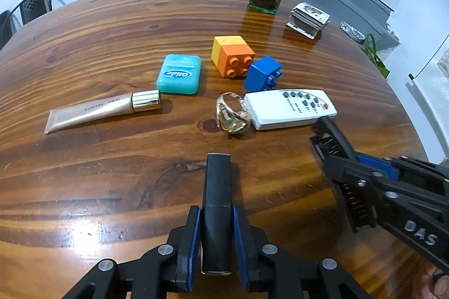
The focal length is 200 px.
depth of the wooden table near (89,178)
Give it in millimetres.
About 136 millimetres from the camera.
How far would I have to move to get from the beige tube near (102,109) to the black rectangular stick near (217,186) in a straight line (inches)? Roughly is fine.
Estimated: 5 inches.
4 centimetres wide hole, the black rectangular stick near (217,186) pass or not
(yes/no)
yes
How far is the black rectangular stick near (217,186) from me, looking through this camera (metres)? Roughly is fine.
Depth: 0.12 metres.
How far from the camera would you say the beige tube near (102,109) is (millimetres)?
The camera is 150 millimetres from the beige tube near (102,109).
